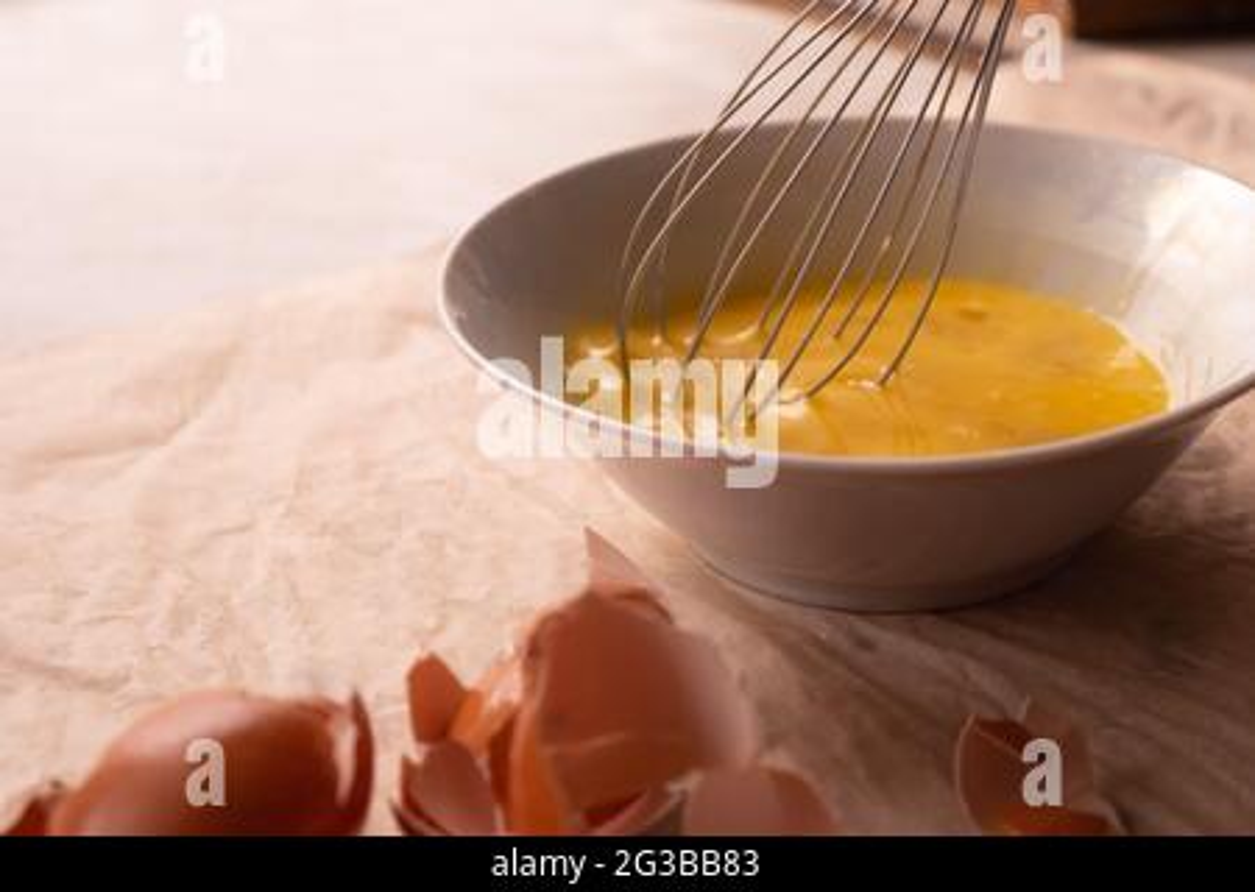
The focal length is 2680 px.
(1) Length of the brown eggshell at (257, 759)?
Solution: 0.047m
(2) Estimate the actual length of the beaten egg.
Solution: 0.109m
